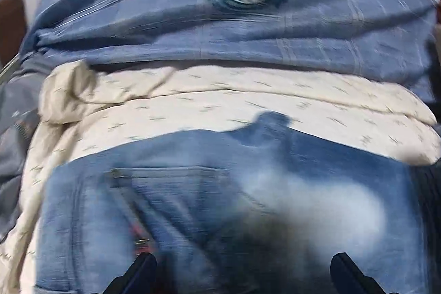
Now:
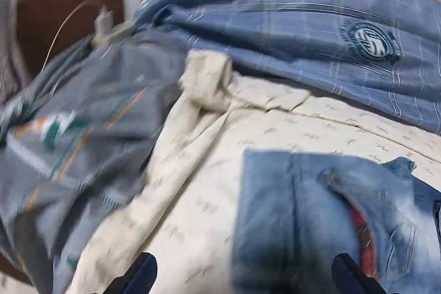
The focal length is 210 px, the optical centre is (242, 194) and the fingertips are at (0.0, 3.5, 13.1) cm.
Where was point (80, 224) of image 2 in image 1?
out of view
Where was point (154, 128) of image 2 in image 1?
[20, 161]
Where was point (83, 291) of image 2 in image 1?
out of view
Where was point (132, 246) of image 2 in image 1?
[8, 273]
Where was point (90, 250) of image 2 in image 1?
out of view
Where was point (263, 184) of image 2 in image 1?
[55, 202]
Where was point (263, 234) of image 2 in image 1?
[50, 256]
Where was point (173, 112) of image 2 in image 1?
[33, 139]
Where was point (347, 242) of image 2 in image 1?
[119, 258]
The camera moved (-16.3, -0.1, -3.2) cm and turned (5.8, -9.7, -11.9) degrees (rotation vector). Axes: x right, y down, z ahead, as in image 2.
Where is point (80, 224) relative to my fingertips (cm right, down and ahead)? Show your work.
In image 1: out of view, so can't triangulate
Estimated depth ≈ 16.4 cm
Right of the camera ≈ -16.4 cm
Down from the camera ≈ 3.0 cm
Offset = (right, down, depth) - fingertips = (-16.4, 3.0, 16.4) - (0.0, 3.5, 13.1) = (-16.4, -0.5, 3.3) cm
Between the fingers? no
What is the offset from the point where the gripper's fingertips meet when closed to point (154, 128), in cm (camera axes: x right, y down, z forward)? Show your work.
In image 1: (20, 161)
Lens distortion: too large to triangulate
Estimated depth ≈ 26.5 cm
Right of the camera ≈ -12.2 cm
Down from the camera ≈ -9.2 cm
Offset = (right, down, depth) - fingertips = (-12.2, -9.2, 26.5) - (0.0, 3.5, 13.1) = (-12.2, -12.7, 13.4) cm
Between the fingers? no
